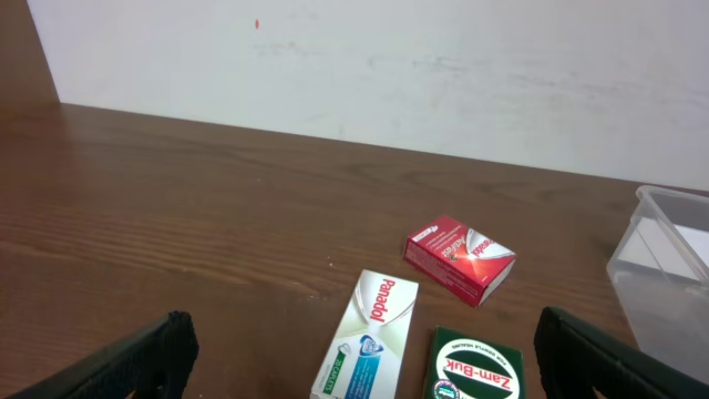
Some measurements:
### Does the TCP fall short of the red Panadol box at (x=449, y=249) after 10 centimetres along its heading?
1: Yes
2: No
1

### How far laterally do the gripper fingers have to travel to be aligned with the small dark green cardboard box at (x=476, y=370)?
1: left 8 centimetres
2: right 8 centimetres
2

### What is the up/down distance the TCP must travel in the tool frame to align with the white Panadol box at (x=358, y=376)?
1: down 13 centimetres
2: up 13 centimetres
1

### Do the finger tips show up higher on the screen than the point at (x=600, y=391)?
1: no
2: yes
2

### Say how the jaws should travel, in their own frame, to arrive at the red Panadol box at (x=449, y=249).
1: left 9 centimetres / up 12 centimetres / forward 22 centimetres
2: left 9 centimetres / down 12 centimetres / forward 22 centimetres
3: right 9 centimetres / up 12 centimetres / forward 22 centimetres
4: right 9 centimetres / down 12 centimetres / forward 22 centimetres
4

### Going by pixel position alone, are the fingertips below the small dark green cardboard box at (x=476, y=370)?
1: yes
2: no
2

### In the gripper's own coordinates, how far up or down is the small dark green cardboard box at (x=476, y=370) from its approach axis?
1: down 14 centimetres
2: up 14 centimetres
1

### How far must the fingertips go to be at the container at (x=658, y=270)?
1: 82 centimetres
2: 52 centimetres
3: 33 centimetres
3

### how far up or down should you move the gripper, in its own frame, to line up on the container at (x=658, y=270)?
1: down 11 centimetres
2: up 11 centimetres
1

